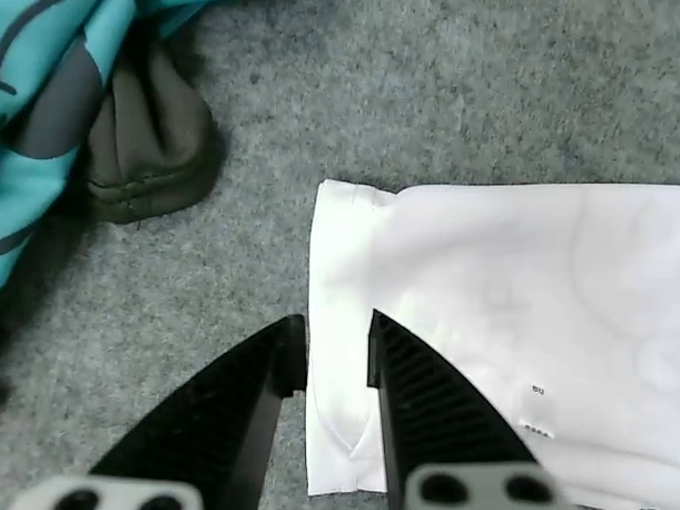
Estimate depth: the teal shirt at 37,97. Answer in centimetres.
14.5 centimetres
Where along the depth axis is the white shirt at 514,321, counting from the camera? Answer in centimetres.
19.7 centimetres
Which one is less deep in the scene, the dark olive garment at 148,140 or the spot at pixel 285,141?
The dark olive garment at 148,140
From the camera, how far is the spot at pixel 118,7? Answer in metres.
0.142 metres
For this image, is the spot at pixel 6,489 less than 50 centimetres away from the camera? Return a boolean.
True
